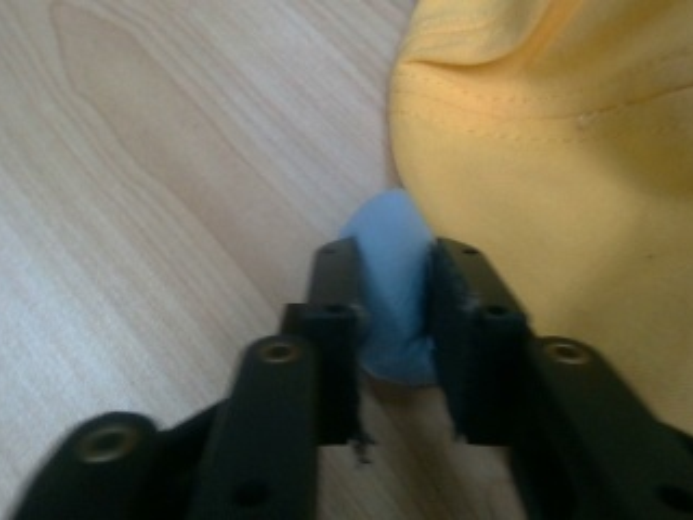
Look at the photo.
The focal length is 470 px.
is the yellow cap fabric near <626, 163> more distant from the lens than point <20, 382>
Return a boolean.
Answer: true
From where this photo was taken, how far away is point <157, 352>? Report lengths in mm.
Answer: 106 mm
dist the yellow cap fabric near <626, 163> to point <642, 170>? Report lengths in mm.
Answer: 4 mm
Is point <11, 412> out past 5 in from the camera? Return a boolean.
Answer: false
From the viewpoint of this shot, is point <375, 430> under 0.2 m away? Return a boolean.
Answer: true
